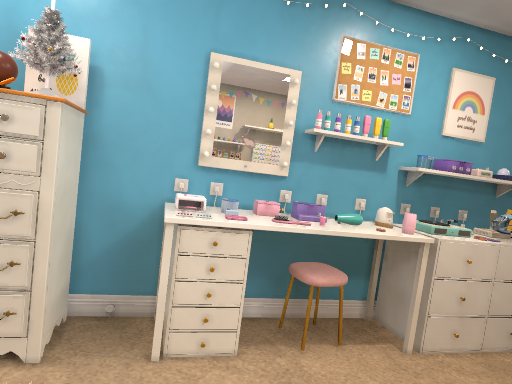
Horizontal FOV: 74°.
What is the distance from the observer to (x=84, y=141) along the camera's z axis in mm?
2041

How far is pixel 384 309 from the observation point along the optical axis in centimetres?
256.2

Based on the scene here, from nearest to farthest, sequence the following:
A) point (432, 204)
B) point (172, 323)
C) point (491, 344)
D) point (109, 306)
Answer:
point (172, 323) < point (109, 306) < point (491, 344) < point (432, 204)

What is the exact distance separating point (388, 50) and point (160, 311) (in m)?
2.307

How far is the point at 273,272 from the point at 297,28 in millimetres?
1692

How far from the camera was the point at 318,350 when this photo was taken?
207.8 cm

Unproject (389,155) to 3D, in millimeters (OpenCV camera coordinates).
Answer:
(1011, -276, 2581)

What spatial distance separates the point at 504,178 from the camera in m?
2.698

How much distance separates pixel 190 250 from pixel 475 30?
2.731 meters

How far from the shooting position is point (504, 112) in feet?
9.234

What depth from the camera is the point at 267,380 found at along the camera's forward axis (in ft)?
5.643

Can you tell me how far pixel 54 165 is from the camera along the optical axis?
5.096 ft

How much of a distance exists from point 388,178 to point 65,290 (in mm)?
2303

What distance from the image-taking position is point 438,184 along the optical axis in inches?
107.15

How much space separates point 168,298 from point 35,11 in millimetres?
1769

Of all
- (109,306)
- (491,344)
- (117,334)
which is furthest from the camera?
(491,344)

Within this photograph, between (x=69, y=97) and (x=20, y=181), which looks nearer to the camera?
(x=20, y=181)

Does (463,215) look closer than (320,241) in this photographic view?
No

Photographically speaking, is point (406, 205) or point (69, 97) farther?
point (406, 205)

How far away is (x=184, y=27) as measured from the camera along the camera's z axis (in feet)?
6.946

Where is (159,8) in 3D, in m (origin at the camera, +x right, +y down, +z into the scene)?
(-0.586, -1.115, 2.070)

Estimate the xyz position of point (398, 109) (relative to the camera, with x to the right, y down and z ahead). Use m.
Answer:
(1.065, -0.616, 2.546)

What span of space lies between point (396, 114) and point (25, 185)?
7.858 ft
